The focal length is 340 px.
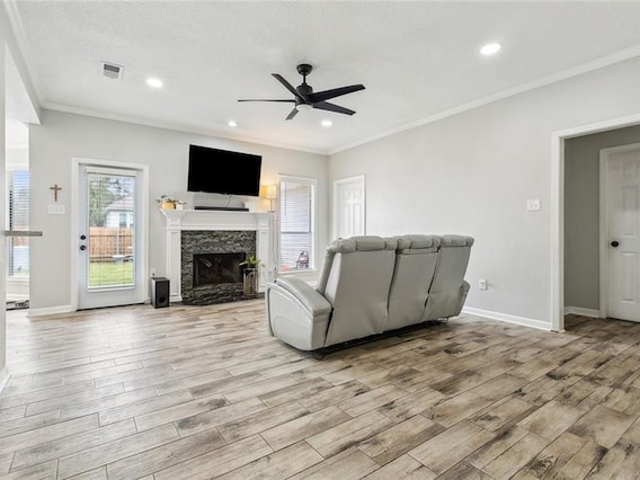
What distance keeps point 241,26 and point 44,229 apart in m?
3.72

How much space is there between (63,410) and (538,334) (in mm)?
4197

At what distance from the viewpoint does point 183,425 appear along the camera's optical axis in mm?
1838

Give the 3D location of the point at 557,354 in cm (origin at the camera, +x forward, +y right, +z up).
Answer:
(308, 207, -100)

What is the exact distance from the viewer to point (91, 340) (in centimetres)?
327

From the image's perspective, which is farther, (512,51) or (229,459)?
(512,51)

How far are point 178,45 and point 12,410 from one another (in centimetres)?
304

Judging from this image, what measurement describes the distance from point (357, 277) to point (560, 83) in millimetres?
3171

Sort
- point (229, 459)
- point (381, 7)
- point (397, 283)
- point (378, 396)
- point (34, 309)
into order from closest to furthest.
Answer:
point (229, 459)
point (378, 396)
point (381, 7)
point (397, 283)
point (34, 309)

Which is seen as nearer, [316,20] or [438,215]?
[316,20]

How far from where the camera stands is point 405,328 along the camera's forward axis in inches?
150

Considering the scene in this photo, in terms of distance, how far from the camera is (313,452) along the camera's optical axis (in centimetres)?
164

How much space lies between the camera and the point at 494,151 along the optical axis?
437cm

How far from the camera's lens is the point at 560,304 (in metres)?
3.83

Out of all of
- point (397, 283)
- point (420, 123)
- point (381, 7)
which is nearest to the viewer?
point (381, 7)

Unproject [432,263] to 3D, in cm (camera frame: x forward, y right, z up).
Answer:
(344, 111, -23)

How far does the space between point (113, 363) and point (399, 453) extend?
232 cm

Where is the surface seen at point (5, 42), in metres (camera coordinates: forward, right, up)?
(2.39, -2.30, 1.44)

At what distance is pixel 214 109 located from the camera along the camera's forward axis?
15.4 feet

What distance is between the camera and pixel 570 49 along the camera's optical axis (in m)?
3.27

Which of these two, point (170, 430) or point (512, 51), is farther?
point (512, 51)

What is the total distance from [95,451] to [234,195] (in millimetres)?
4566

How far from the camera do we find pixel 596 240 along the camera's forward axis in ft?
14.9
